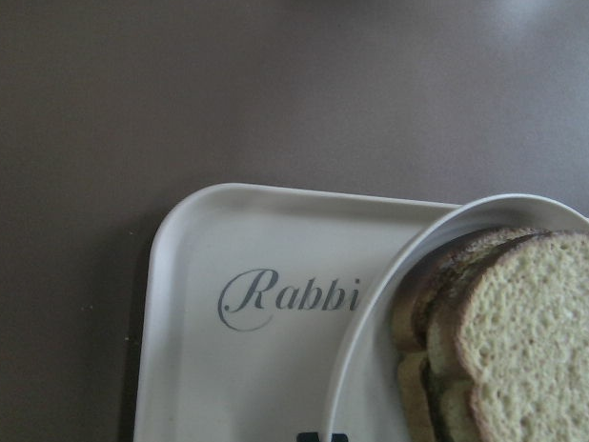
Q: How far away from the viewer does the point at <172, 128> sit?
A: About 8.1 in.
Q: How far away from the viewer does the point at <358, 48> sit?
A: About 9.6 in.
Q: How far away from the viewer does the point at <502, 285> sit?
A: About 6.5 in.
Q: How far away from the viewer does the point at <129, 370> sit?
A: About 7.1 in.
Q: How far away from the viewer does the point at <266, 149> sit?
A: About 8.5 in.
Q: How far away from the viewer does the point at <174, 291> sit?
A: About 7.3 in.
